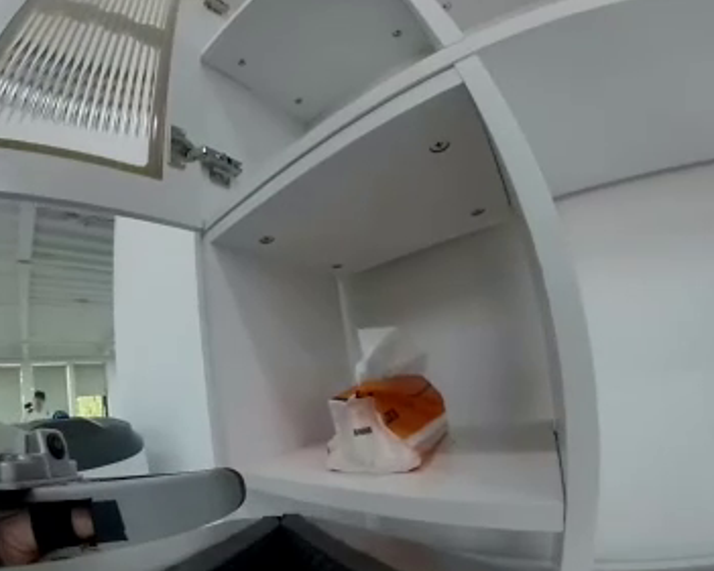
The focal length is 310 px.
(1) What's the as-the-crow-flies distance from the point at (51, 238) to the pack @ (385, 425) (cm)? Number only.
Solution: 290.3
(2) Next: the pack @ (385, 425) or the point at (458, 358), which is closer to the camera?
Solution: pack @ (385, 425)
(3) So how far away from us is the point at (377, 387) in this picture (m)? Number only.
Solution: 0.226
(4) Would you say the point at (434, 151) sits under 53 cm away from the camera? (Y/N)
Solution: Y
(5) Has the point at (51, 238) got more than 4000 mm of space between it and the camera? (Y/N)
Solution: N
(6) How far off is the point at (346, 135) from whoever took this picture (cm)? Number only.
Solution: 22.1
